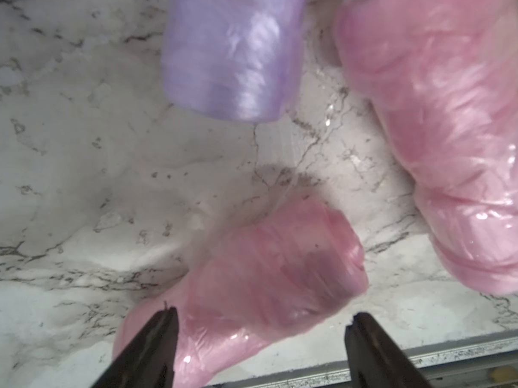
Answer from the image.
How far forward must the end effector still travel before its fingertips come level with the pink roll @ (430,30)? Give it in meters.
0.009 meters
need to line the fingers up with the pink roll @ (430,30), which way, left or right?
Right
